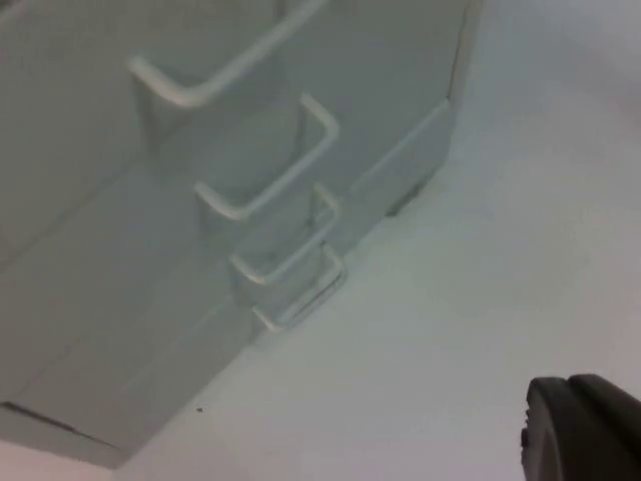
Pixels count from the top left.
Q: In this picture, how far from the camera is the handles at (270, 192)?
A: 10.6 in
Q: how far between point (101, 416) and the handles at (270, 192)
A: 7.3 in
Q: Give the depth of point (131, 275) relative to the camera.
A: 11.0 in
